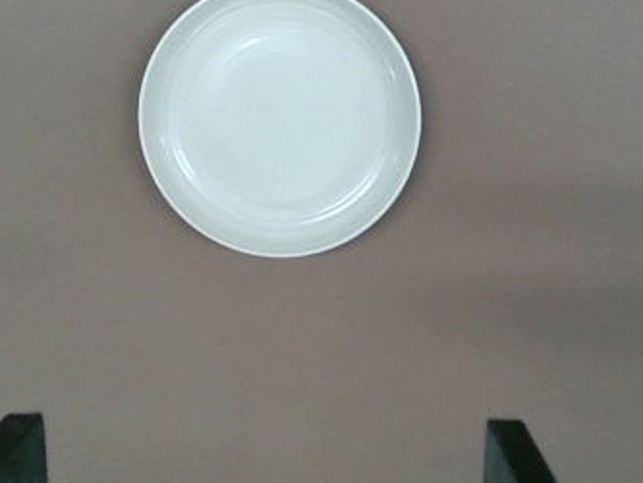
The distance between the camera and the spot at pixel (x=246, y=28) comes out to 52.1 cm.
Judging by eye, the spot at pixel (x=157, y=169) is 54.0 cm from the camera.
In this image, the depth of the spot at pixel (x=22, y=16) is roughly 53.0 cm.
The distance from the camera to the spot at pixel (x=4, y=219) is 57.6 cm.
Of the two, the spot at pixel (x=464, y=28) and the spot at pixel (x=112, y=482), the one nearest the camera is the spot at pixel (x=464, y=28).
